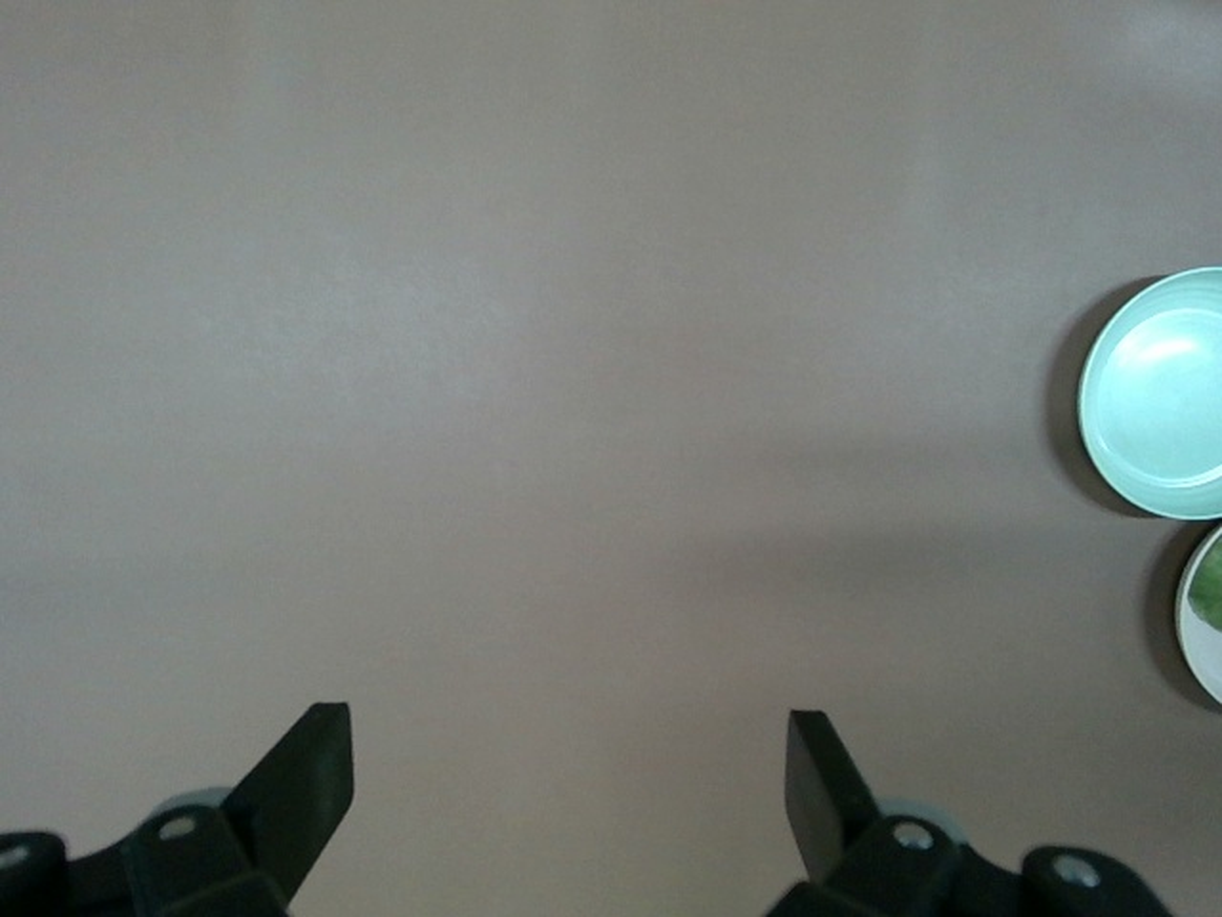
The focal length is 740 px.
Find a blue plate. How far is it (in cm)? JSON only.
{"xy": [1152, 377], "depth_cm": 59.4}
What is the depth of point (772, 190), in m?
0.58
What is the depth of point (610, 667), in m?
0.63
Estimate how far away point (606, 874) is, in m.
0.65
